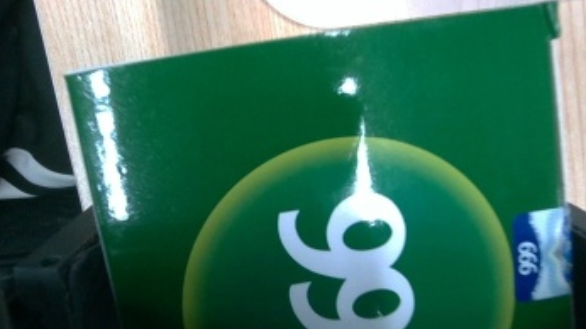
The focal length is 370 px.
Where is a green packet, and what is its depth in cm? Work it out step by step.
Location: (324, 167)
Edges: (97, 218), (560, 190)
Span in the image = sqrt((560 - 97)^2 + (218 - 190)^2) = 464 px
Actual span: about 7.4 cm
Distance from the camera = focal length * actual span / span in the image = 370 * 7.4 / 464 = 5.9 cm
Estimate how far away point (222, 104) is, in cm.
5.7
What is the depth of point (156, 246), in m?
0.060
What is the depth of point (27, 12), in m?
0.186
